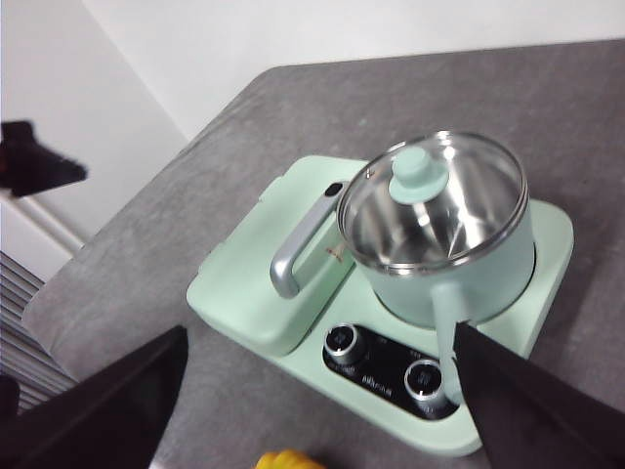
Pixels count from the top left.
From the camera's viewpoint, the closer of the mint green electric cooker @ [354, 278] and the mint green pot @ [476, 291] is the mint green pot.
